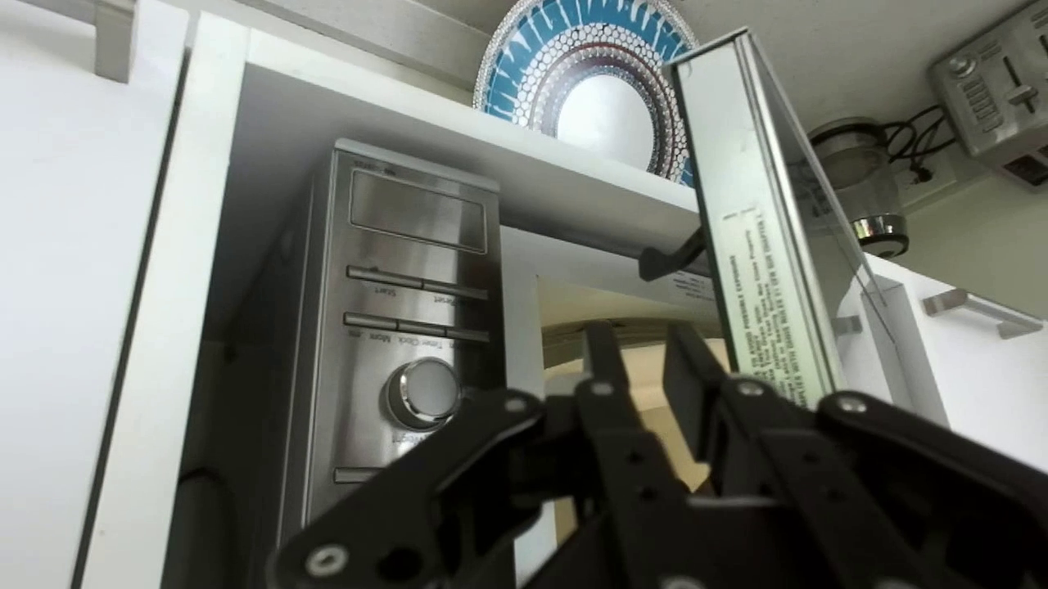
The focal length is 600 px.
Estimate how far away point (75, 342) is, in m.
0.188
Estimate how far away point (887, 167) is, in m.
1.118
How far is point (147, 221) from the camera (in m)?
0.212
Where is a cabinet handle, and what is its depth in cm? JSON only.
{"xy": [1020, 324], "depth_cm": 61.5}
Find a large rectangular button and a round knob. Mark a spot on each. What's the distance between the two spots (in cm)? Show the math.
Large rectangular button: at (354, 320), depth ≈ 24.9 cm
Round knob: at (423, 391), depth ≈ 24.2 cm
Offset in the image plane ≈ 4.1 cm
Depth offset = 24.9 - 24.2 = 0.7 cm
Distance = √(offset in the image plane² + depth offset²) = √(4.1² + 0.7²) = 4.2 cm
